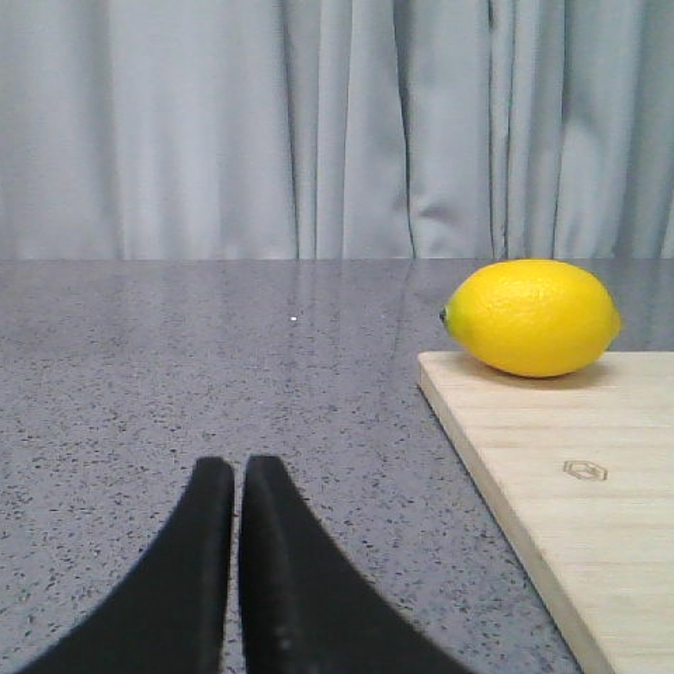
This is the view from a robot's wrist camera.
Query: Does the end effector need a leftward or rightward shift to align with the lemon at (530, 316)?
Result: right
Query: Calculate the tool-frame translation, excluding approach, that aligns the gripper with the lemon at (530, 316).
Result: right: 15 cm, then down: 6 cm
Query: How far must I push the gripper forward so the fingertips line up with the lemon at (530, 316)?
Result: around 24 cm
